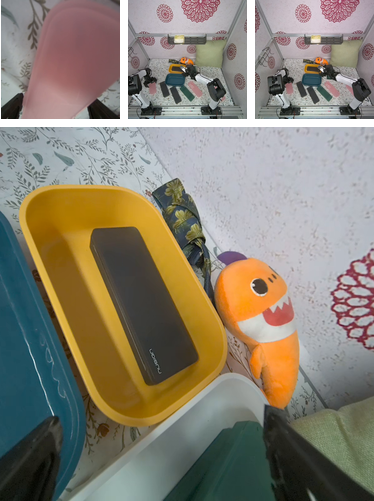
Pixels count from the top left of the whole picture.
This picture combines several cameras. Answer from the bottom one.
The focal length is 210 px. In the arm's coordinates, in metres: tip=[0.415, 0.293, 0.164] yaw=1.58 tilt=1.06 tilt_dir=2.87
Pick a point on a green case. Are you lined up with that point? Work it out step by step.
Green case: at (228, 467)
Spot straight below the gripper: (99, 436)
Error right in the picture: about 0.117 m
Error up in the picture: about -0.023 m
Picture right, in the arm's axes = (cos(yaw), sin(yaw)) = (cos(1.58), sin(1.58)) = (-0.009, 1.000)
Picture up, in the arm's axes = (-sin(yaw), cos(yaw)) = (-1.000, -0.009)
Move = error right * picture right + error up * picture up = 0.117 * (-0.009, 1.000) + (-0.023) * (-1.000, -0.009) = (0.022, 0.117) m
Goal = tip + move = (0.415, 0.293) + (0.022, 0.117) = (0.437, 0.410) m
Distance to move = sqrt(0.022^2 + 0.117^2) = 0.119 m
Lined up (within 0.02 m)? 0.119 >= 0.02, so no
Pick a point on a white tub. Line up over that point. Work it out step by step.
White tub: at (158, 453)
Spot straight below the gripper: (99, 436)
Error right in the picture: about 0.064 m
Error up in the picture: about -0.014 m
Picture right, in the arm's axes = (cos(yaw), sin(yaw)) = (cos(1.58), sin(1.58)) = (-0.009, 1.000)
Picture up, in the arm's axes = (-sin(yaw), cos(yaw)) = (-1.000, -0.009)
Move = error right * picture right + error up * picture up = 0.064 * (-0.009, 1.000) + (-0.014) * (-1.000, -0.009) = (0.013, 0.064) m
Goal = tip + move = (0.415, 0.293) + (0.013, 0.064) = (0.428, 0.357) m
Distance to move = sqrt(0.013^2 + 0.064^2) = 0.065 m
Lined up to begin with (within 0.02 m)? 0.065 >= 0.02, so no
